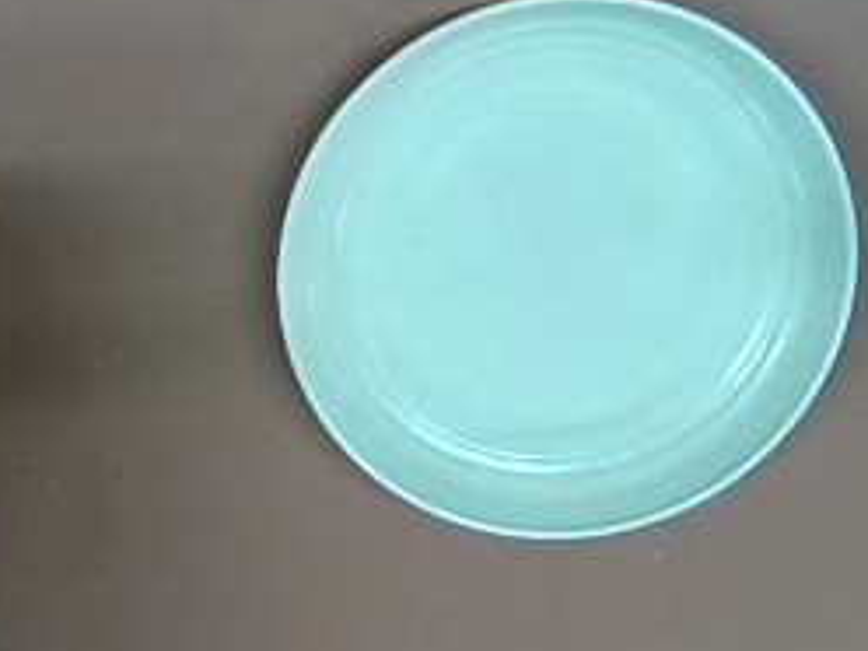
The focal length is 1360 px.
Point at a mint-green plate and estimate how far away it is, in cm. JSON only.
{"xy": [572, 222], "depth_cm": 48.2}
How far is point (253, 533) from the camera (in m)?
0.54
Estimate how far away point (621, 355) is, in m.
0.50
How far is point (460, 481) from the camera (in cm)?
50.8
